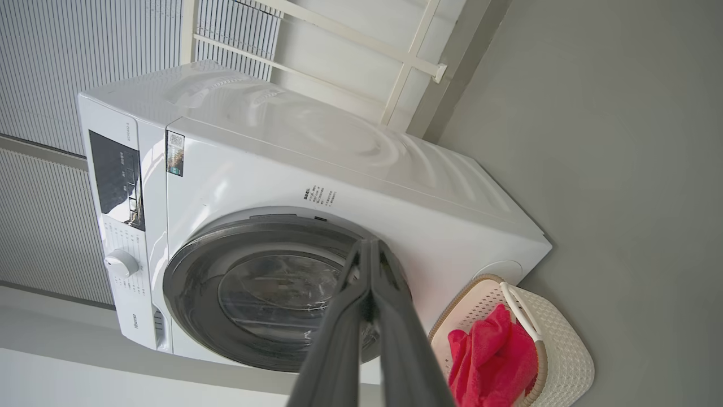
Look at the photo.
depth reading for the point at [182, 54]	111.9cm
nearer of the point at [51, 200] and the control panel at [116, 181]	The control panel at [116, 181]
range to the point at [474, 48]	104.2cm
excess range of the point at [430, 107] relative to the point at [305, 129]	66.6cm
depth to the point at [327, 180]	43.4cm
distance camera to the point at [423, 43]	123.4cm
